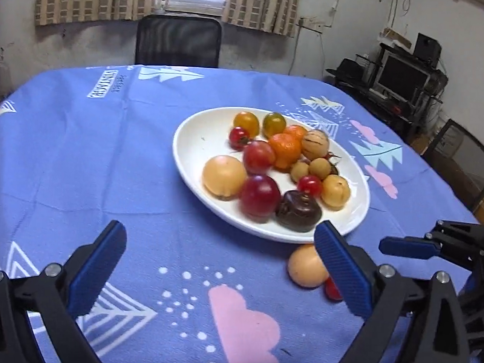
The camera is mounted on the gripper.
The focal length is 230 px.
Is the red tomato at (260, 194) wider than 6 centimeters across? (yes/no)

No.

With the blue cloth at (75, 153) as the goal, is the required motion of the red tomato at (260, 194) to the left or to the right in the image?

Left.

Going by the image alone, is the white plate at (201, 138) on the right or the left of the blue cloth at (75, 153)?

Right.

